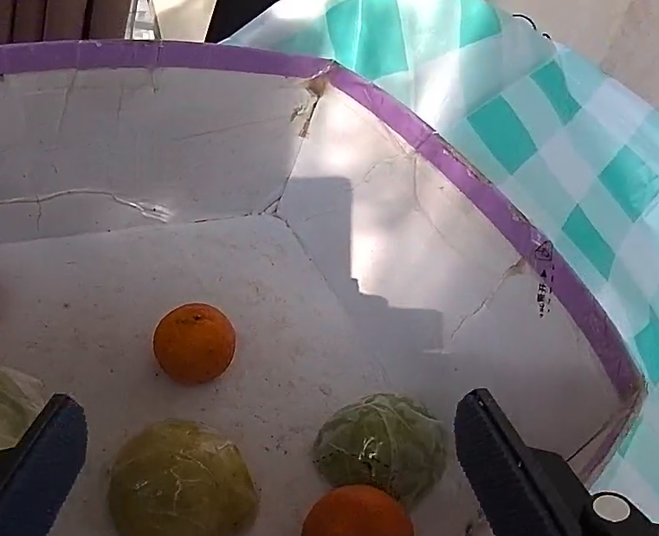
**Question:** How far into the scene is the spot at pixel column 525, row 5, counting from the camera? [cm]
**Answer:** 92.7

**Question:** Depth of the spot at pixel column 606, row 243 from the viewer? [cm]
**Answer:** 42.1

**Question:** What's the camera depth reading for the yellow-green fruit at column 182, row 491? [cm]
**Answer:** 18.0

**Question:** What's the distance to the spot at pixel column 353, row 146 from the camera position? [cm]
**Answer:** 30.1

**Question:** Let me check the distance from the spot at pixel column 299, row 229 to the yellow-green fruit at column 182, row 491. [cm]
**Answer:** 20.3

